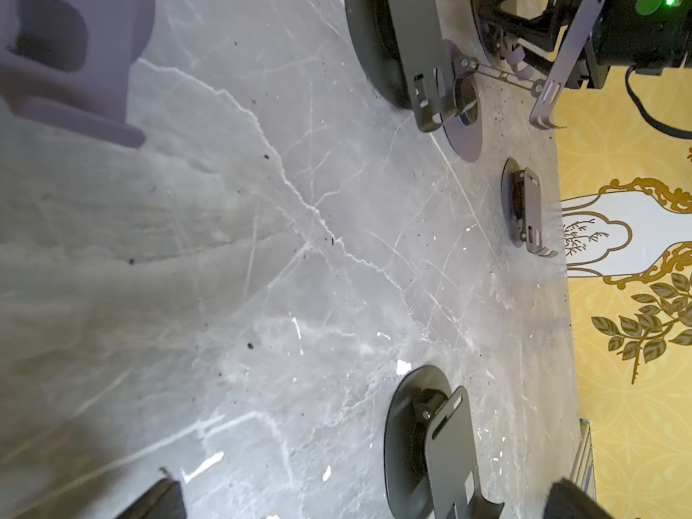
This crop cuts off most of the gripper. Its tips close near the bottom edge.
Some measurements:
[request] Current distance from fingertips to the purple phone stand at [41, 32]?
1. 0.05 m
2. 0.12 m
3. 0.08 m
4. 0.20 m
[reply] 2
